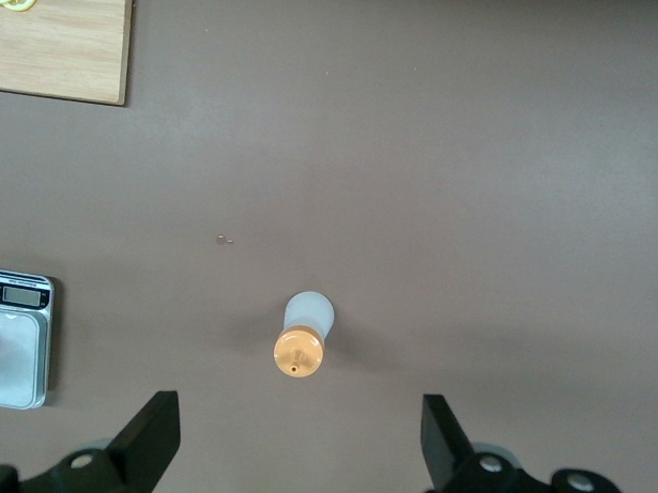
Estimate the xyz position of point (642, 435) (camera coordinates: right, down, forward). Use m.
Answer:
(0.460, 0.278, 0.596)

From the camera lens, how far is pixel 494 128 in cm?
56.3

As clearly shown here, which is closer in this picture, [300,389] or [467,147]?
[467,147]

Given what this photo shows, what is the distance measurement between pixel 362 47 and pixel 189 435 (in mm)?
622

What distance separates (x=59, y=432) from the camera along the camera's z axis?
0.640m

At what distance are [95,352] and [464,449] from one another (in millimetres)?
653

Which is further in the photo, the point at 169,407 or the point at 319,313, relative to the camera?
the point at 319,313

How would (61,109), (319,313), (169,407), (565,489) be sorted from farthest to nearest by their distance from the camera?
(61,109), (319,313), (169,407), (565,489)

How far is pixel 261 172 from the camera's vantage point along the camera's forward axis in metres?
0.585

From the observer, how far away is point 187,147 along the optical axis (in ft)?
1.921

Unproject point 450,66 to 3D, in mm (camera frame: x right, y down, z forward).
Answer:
(164, -242, 558)

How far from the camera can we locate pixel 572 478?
3.83 inches

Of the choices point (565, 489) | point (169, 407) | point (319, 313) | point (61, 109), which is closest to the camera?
point (565, 489)

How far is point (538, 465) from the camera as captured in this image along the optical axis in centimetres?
60.9

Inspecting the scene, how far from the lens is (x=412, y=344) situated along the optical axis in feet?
1.967

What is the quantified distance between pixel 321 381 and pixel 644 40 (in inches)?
25.20

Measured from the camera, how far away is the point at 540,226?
22.57 inches

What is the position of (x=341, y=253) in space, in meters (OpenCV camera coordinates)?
(0.018, 0.011, 0.591)

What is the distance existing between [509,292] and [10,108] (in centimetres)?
76.0

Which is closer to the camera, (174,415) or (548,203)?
(174,415)

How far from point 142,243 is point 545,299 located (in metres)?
0.585

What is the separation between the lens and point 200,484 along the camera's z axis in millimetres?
639

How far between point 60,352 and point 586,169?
0.812 m
